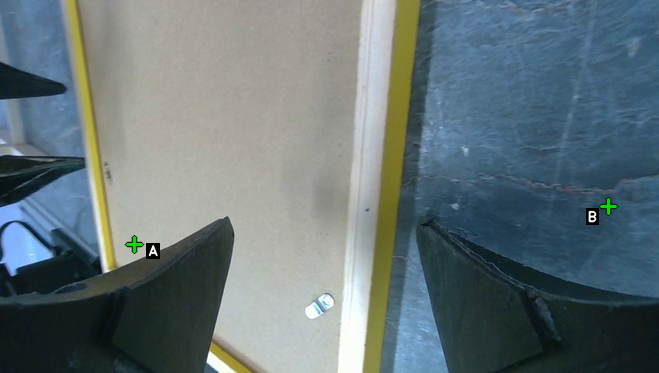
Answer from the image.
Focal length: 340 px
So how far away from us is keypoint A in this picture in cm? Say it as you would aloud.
Thirty-four centimetres
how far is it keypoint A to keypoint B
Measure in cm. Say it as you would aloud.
Thirty-seven centimetres
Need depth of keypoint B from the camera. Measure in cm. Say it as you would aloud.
Eleven centimetres
